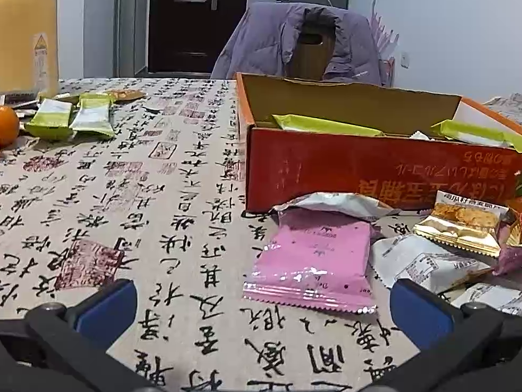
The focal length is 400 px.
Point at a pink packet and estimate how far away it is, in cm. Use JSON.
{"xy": [312, 261], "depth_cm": 22.8}
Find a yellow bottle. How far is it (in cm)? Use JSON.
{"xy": [19, 6], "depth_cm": 47.8}
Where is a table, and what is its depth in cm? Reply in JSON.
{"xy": [28, 234], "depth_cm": 25.2}
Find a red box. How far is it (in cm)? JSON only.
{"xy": [374, 168], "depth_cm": 30.1}
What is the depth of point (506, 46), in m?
1.16
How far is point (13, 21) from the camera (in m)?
0.48
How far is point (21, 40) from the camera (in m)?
0.50
